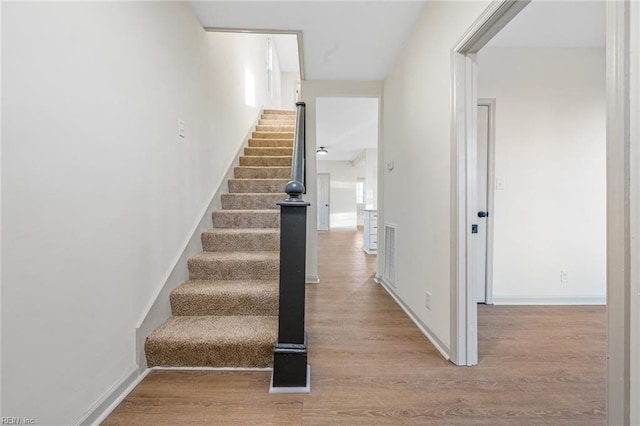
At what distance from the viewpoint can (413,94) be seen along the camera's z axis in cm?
230

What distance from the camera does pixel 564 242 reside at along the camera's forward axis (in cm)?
264

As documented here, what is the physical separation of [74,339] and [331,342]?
139cm

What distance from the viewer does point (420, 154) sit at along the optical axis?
215 cm

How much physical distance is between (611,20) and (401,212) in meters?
1.89

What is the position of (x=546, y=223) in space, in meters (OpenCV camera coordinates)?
(2.22, 0.10, 2.64)

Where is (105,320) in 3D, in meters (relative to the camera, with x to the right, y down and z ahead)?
(-0.99, 0.50, 1.25)

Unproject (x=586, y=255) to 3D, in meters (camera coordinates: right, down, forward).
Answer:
(2.62, 0.42, 2.65)

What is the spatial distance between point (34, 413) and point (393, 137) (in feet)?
9.90

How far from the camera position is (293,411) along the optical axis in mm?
1257

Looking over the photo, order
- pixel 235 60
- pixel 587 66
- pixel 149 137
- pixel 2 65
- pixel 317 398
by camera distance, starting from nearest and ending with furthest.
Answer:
pixel 2 65, pixel 317 398, pixel 149 137, pixel 587 66, pixel 235 60

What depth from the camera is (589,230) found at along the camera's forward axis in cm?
264

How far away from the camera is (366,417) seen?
1.23 m

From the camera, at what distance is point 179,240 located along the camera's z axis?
1.99 m

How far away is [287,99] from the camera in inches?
288

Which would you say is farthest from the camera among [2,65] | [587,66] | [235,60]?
[235,60]

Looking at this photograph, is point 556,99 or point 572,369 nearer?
point 572,369

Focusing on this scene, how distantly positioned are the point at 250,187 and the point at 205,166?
25.7 inches

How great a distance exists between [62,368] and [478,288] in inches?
120

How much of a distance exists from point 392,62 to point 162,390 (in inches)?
128

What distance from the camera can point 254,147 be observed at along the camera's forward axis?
12.7ft

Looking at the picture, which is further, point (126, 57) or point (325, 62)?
point (325, 62)
